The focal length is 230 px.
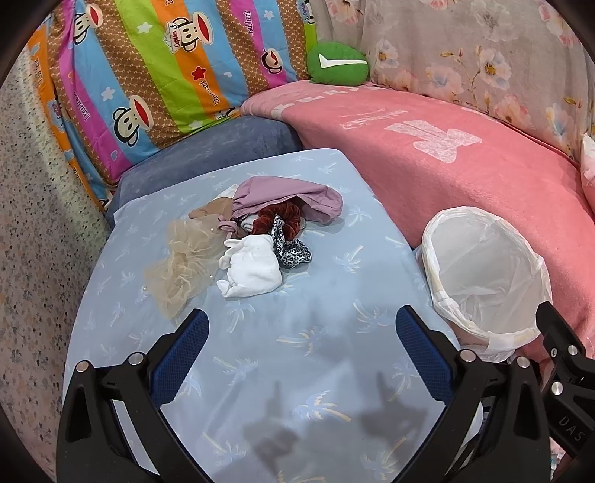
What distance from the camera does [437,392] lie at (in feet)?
0.203

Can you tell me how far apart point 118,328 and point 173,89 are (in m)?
0.928

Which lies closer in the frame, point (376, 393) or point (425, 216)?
point (376, 393)

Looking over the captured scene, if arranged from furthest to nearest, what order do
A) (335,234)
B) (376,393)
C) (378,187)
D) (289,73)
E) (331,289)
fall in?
(289,73)
(378,187)
(335,234)
(331,289)
(376,393)

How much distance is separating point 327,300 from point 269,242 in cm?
10.2

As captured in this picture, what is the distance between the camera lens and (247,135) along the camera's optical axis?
772 millimetres

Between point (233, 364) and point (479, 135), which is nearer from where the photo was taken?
point (233, 364)

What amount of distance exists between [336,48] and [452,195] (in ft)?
3.738

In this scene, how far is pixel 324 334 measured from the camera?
24.6cm

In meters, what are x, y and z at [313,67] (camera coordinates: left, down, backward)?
(-0.062, -0.980, -1.004)

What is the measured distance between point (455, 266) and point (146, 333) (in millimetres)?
579

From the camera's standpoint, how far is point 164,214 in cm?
46.9

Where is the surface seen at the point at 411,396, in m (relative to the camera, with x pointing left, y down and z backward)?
(-0.113, 0.160, -0.179)

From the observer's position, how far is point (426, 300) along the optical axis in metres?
0.251

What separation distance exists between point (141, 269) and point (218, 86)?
90.9 cm

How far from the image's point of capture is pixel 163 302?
0.828 ft

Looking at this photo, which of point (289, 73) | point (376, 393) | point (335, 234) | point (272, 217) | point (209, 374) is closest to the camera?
point (376, 393)

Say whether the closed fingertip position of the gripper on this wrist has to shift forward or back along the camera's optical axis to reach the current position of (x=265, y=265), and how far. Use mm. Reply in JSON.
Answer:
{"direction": "forward", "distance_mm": 149}

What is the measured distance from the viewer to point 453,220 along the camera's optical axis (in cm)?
33.2

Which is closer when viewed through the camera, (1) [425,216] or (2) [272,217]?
(2) [272,217]

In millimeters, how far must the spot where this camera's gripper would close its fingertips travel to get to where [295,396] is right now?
143

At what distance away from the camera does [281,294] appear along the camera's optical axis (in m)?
0.289

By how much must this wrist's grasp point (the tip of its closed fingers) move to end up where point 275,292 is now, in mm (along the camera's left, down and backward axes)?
(35, 30, -162)

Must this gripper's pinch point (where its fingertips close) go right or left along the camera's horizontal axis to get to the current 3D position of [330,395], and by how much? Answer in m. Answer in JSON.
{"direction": "right", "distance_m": 0.029}

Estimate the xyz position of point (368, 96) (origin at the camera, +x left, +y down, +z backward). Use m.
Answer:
(-0.277, -0.619, -0.791)

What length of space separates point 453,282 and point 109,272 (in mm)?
762

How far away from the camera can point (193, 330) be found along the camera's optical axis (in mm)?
93
